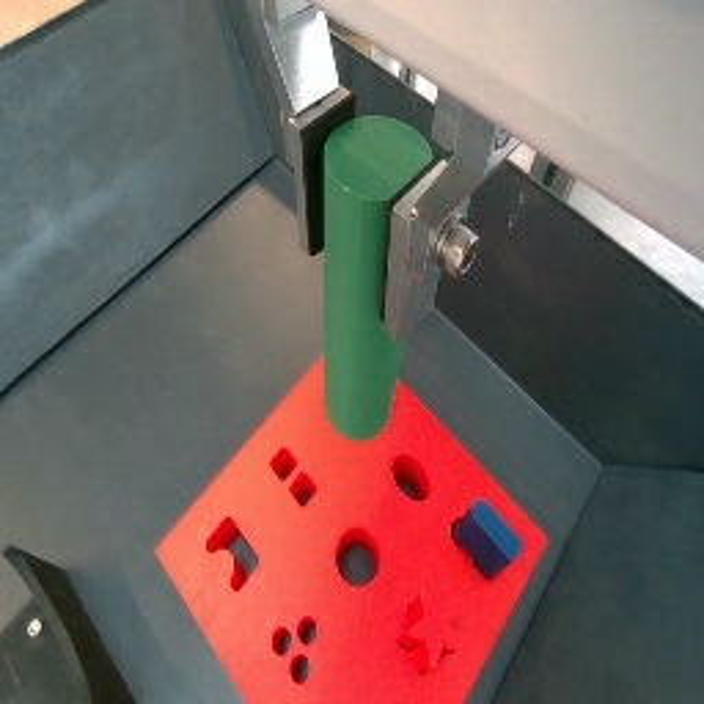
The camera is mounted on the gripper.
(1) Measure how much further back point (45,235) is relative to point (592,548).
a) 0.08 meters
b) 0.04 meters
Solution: a)
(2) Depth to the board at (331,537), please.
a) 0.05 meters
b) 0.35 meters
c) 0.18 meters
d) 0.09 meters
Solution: b)
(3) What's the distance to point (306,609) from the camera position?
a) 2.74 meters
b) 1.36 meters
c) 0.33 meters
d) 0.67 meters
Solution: c)
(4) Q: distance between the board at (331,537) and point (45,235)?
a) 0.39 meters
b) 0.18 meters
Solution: a)
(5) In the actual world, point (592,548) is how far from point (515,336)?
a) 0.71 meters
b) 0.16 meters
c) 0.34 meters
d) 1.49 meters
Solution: b)
